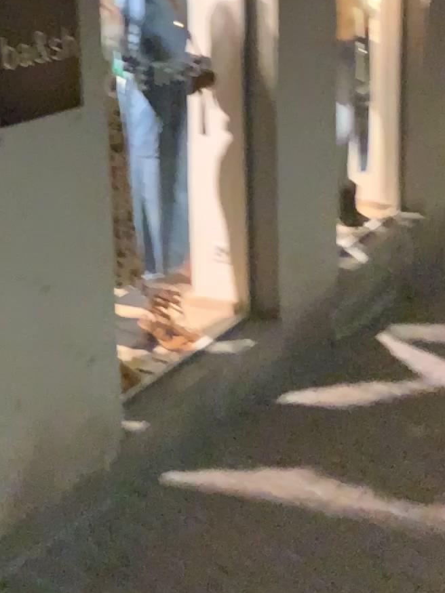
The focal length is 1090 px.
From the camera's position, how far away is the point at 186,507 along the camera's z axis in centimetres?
361

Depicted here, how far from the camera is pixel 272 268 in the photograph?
15.4 ft

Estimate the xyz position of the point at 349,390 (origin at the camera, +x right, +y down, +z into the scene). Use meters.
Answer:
(0.52, 0.38, 4.66)

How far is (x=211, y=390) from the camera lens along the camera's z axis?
4.22 meters

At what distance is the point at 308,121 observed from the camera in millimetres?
4637

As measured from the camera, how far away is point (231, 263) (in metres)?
4.76

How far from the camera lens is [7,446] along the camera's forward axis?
10.3 ft

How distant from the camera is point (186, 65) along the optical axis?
414cm

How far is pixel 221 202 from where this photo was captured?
15.2ft

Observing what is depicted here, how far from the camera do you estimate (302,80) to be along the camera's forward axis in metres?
4.57
